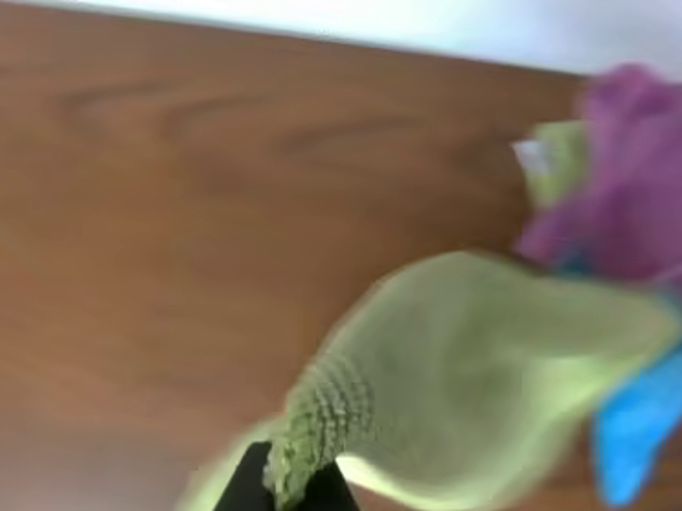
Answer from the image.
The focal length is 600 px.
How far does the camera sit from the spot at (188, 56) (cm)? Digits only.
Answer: 51.2
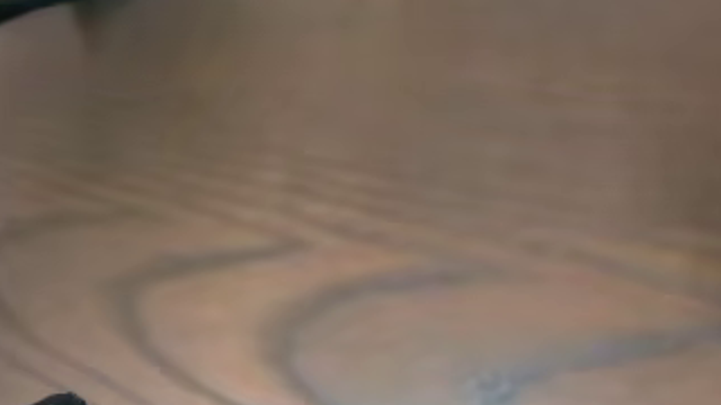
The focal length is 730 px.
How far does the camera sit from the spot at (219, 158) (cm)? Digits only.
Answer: 36.4
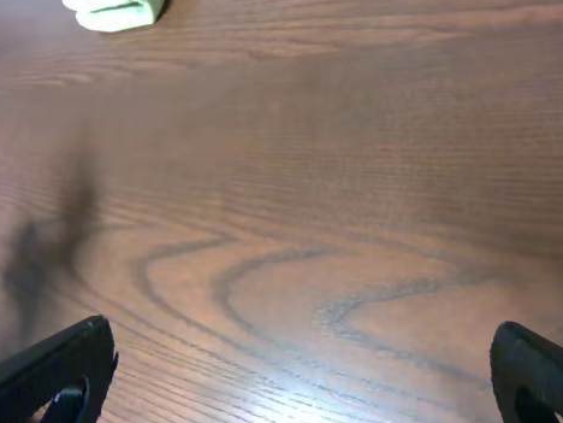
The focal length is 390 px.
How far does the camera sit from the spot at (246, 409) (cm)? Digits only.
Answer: 27.0
